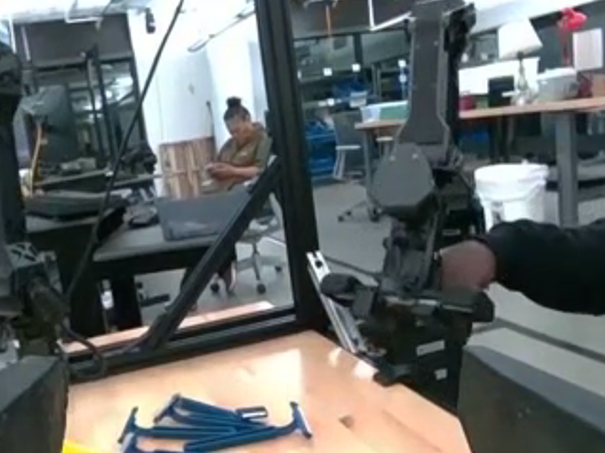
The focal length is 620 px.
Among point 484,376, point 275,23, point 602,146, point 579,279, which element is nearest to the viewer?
point 484,376

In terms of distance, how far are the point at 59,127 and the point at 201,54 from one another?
1261 mm

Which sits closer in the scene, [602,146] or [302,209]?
[302,209]

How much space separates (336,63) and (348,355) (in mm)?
4929

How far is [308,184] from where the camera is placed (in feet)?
2.68

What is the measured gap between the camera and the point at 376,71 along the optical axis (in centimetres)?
544.2

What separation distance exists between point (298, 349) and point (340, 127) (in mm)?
4786

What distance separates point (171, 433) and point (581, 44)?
3873 mm

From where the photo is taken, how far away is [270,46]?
2.569 feet

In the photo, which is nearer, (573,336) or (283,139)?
(283,139)

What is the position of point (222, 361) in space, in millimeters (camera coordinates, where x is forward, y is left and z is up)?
(747, 99, -166)

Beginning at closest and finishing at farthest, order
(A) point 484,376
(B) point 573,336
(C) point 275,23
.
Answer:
(A) point 484,376 → (C) point 275,23 → (B) point 573,336

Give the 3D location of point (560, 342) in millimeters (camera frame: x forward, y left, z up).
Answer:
(2821, -1094, -504)

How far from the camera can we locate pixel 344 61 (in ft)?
17.78

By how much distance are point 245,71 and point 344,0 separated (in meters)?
1.21

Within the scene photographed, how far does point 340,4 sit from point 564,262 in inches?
201.98

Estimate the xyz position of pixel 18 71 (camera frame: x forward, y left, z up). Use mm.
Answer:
(667, 323, 178)

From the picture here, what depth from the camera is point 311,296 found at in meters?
0.82

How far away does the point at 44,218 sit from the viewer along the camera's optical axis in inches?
47.45

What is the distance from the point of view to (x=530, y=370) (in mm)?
98

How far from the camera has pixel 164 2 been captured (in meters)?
5.05

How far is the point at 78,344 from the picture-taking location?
2.547ft

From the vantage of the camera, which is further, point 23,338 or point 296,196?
point 296,196
